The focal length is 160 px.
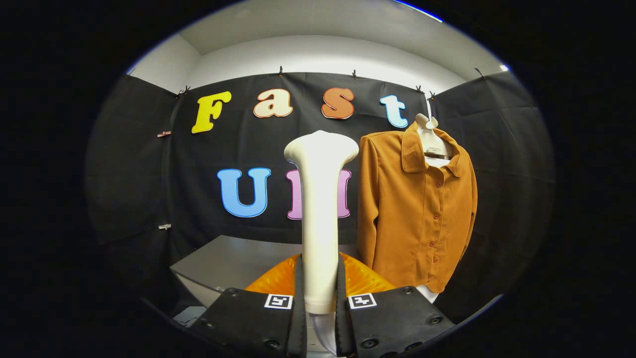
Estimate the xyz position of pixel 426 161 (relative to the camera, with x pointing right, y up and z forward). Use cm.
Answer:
(29.0, 7.8, 37.7)

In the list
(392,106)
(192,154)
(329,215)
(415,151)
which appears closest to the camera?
(329,215)

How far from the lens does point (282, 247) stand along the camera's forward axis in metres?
0.515

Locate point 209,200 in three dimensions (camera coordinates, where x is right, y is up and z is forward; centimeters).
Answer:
(-68.9, -10.1, 83.4)

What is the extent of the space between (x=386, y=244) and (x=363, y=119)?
85.3cm

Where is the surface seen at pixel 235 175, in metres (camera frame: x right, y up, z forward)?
(-0.494, 0.070, 0.846)

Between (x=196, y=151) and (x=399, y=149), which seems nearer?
(x=399, y=149)

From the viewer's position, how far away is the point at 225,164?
0.831m

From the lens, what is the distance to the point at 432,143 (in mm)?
385

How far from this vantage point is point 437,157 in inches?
15.06

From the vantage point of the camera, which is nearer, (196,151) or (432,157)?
(432,157)

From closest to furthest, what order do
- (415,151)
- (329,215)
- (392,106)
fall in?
(329,215), (415,151), (392,106)

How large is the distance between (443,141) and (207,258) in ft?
2.785

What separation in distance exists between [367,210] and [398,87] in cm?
120.1

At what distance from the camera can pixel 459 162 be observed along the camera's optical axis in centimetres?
35.6

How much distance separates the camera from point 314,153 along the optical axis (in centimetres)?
14.8

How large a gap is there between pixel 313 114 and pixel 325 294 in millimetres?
985

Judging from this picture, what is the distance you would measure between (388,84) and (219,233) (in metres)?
1.703

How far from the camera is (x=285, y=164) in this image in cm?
88.9

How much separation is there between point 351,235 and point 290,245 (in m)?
0.527

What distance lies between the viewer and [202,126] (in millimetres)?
773

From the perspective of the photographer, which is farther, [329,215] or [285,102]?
[285,102]

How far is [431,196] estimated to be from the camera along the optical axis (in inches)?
14.48
